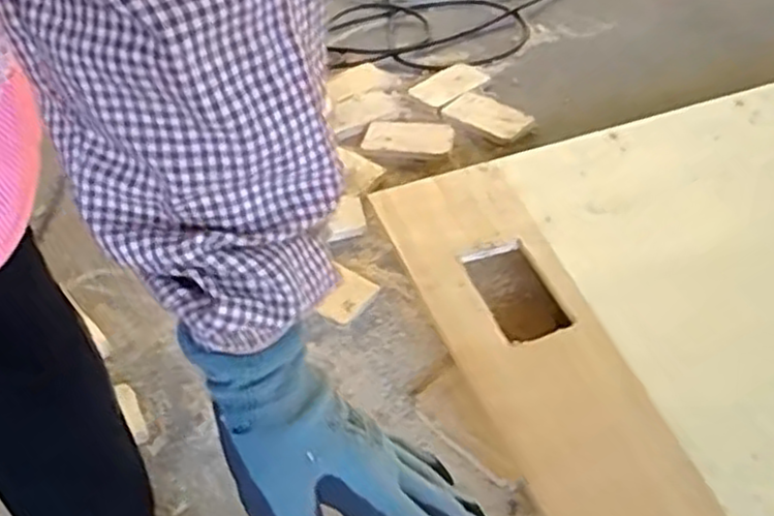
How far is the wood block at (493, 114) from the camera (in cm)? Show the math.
Endpoints: (451, 101), (525, 135)
Actual size ≈ 13.5 cm
Size in pixels = √((525 - 451)² + (135 - 101)²) = 81 px
Focal length ≈ 760 px
Depth = focal length × actual size / size in pixels = 760 × 13.5 / 81 = 126.7 cm
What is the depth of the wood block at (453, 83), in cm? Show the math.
Endpoints: (418, 101), (478, 68)
Actual size ≈ 12.0 cm
Size in pixels = √((478 - 418)² + (101 - 68)²) = 68 px
Depth = focal length × actual size / size in pixels = 760 × 12.0 / 68 = 134.1 cm
